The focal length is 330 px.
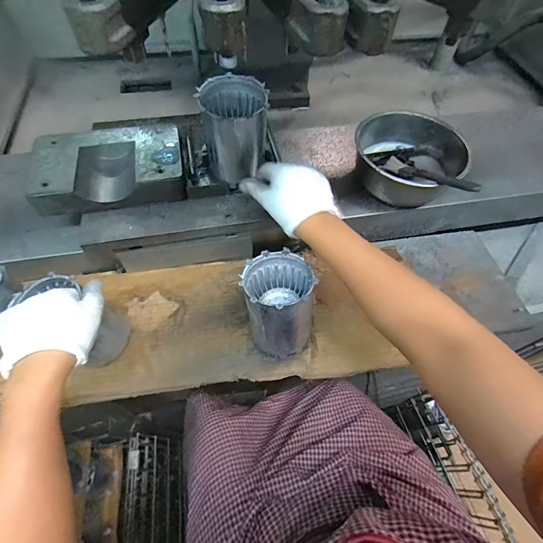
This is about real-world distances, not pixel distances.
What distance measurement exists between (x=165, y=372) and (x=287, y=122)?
0.72 m

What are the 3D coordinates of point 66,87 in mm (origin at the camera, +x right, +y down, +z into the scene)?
(-560, -502, 916)

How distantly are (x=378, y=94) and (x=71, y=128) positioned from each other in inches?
35.08

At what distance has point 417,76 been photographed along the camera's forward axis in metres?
1.00

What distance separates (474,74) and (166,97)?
937 mm

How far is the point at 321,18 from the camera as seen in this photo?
21.5cm

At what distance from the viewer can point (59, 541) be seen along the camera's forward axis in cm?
27.8

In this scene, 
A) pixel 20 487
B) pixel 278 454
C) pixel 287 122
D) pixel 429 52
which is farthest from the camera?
pixel 429 52

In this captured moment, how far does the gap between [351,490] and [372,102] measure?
1.06 meters

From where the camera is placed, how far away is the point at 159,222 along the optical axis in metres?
0.50

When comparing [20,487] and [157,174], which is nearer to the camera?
[20,487]

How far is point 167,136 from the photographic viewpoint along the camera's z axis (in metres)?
0.53

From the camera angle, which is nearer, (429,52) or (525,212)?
(525,212)

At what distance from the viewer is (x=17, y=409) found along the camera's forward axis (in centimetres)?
30.0

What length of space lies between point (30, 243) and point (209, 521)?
0.50 m

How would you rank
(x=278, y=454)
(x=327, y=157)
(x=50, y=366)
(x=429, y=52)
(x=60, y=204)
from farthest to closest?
1. (x=429, y=52)
2. (x=327, y=157)
3. (x=278, y=454)
4. (x=60, y=204)
5. (x=50, y=366)

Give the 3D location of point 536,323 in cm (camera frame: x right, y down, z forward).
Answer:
(42.2, 8.2, 53.4)

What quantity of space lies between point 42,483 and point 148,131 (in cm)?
47.6

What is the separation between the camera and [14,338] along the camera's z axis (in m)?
0.34

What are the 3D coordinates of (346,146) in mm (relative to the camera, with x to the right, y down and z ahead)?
(151, -250, 670)

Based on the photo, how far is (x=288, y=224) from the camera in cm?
43.2

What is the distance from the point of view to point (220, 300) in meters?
0.54

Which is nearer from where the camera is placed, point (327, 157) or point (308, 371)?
point (308, 371)
